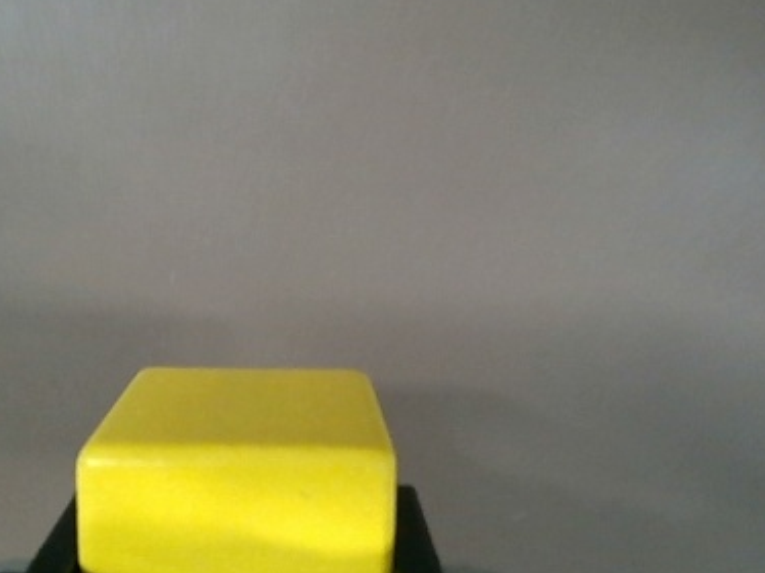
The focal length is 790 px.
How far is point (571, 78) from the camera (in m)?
0.225
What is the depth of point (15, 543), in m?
0.249
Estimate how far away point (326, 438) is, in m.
0.134
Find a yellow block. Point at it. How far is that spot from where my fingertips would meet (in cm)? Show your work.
Where the fingertips would meet: at (253, 528), depth ≈ 16.4 cm
Yellow block: at (240, 488), depth ≈ 12.7 cm
Forward = object depth - fingertip depth = 12.7 - 16.4 = -3.7 cm
Right of the fingertips ≈ 0.0 cm
Down from the fingertips ≈ -2.0 cm
Straight-line distance = √(forward² + right² + down²) = √((-3.7)² + 0.0² + (-2.0)²) = 4.2 cm
